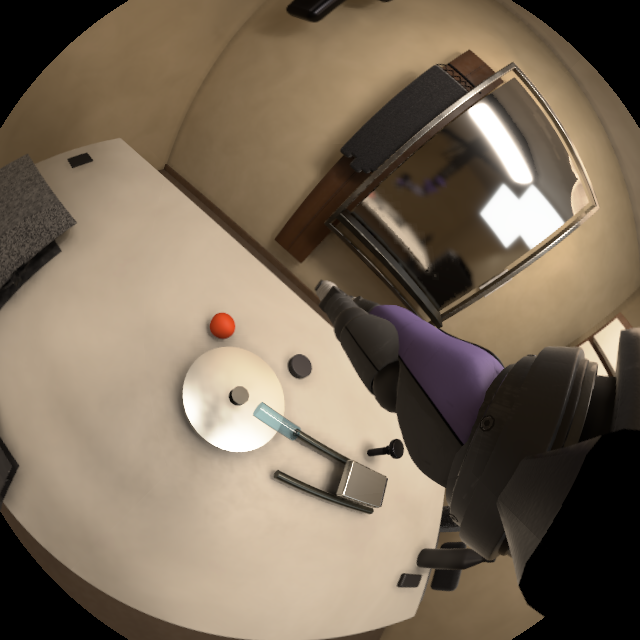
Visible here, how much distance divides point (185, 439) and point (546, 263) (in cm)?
211.5

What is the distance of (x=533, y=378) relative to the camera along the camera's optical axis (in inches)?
1.27

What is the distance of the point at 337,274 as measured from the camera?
1721 millimetres

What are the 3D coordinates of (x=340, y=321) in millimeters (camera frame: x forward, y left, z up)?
(115, -11, -1)

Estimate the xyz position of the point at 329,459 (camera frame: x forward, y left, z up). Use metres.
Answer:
(0.408, -0.020, -0.292)

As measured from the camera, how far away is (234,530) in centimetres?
22.6

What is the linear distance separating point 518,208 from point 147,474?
172.9 cm

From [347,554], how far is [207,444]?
38.5 cm

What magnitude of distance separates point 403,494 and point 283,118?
2.017 meters

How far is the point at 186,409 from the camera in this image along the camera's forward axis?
0.890 ft

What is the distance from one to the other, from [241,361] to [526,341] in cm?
226.7

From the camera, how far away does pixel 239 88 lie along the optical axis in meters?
0.950

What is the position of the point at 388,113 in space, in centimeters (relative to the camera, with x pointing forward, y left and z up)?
(77.7, -35.6, 107.3)

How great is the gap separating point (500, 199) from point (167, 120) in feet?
8.216

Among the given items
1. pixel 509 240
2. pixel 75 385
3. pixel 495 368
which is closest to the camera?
pixel 495 368

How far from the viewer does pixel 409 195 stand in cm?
103.5

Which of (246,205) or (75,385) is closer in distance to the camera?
(75,385)

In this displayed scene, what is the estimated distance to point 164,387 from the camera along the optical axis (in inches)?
11.36

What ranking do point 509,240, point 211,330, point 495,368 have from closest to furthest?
point 495,368 < point 211,330 < point 509,240

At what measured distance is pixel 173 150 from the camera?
4.514 feet

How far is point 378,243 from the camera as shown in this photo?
124.8 cm

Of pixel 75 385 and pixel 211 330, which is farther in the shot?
pixel 211 330

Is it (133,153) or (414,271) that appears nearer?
(133,153)
